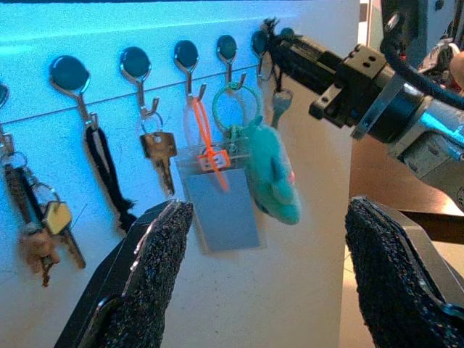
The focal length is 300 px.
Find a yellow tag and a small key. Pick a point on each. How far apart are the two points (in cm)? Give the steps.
Yellow tag: at (59, 217), depth ≈ 16.6 cm
Small key: at (158, 144), depth ≈ 21.2 cm
Gap in the image plane ≈ 6.3 cm
Depth gap = 21.2 − 16.6 = 4.6 cm
Total distance = √(gap in the image plane² + depth gap²) = √(6.3² + 4.6²) = 7.8 cm
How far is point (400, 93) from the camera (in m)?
0.237
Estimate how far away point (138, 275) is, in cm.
7.2
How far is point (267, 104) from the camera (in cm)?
30.9
